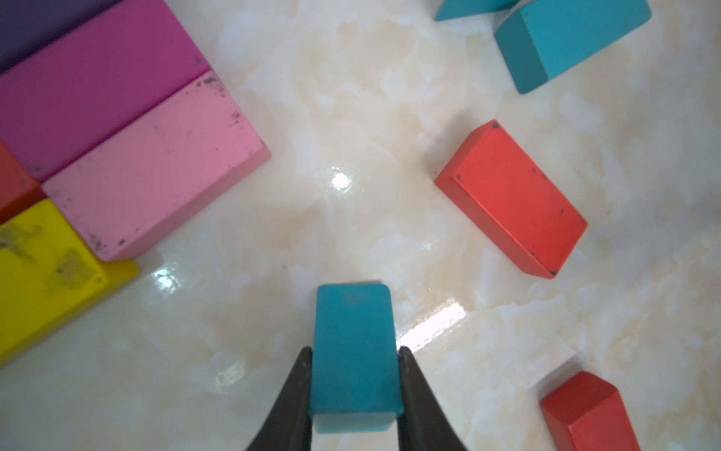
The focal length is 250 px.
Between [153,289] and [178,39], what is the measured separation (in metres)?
0.080

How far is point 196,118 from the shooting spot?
81 mm

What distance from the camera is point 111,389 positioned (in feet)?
0.297

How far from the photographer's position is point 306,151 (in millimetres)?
101

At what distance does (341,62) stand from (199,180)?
0.069 metres

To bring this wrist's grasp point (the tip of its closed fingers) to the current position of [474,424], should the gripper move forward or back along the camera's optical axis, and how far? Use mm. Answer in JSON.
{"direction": "forward", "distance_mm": 21}

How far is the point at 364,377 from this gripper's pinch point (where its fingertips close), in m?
0.015

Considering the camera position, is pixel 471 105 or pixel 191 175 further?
pixel 471 105

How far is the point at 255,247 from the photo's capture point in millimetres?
98

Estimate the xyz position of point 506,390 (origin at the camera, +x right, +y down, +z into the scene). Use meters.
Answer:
(0.070, 0.075, 0.118)

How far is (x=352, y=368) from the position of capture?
8.2 centimetres

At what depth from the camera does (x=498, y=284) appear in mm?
116

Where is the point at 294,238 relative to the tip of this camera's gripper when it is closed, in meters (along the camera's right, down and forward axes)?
(-0.025, -0.043, 0.005)

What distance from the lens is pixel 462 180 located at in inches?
3.78

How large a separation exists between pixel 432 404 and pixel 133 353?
104 millimetres

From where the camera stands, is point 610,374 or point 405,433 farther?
point 610,374

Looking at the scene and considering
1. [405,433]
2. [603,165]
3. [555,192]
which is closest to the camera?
[405,433]

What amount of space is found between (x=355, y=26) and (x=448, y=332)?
128 millimetres

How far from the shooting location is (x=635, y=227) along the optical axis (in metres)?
0.129

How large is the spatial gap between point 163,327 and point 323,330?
60 millimetres

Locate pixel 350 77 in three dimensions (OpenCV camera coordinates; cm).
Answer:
(-0.3, -5.4, 10.3)

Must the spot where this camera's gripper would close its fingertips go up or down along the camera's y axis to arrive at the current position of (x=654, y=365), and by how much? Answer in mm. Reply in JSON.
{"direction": "down", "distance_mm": 22}

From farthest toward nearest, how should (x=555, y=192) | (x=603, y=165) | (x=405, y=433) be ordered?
(x=603, y=165)
(x=555, y=192)
(x=405, y=433)

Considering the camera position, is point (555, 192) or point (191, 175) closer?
point (191, 175)

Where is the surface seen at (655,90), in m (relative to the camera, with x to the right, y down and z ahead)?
(0.153, -0.062, 0.130)

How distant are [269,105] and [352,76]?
1.37 inches

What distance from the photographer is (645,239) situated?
0.131m
